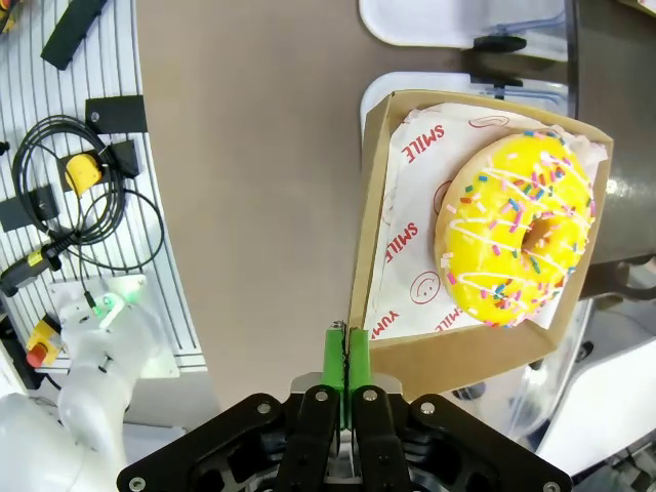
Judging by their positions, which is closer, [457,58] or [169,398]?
[457,58]

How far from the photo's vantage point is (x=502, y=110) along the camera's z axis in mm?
149

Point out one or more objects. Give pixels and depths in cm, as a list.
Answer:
- yellow donut (511, 242): 14.5 cm
- cardboard box (466, 360): 21.1 cm

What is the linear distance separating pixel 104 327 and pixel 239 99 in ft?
1.40

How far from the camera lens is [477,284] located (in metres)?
0.15

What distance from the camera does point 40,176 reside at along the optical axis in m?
0.50

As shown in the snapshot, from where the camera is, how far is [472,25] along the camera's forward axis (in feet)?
1.16

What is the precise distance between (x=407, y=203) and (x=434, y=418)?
97mm

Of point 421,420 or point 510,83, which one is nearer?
point 421,420

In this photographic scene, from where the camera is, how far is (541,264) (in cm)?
15.1

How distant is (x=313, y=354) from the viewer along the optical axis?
0.53 metres

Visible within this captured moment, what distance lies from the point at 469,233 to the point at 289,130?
303 millimetres

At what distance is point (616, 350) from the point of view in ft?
2.26

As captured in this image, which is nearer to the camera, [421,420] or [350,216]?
[421,420]

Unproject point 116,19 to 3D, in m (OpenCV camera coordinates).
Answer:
(-0.330, -0.367, 0.427)

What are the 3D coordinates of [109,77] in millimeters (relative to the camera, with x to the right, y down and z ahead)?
(-343, -279, 463)

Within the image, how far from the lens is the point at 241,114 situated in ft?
1.27

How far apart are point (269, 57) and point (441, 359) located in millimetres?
344
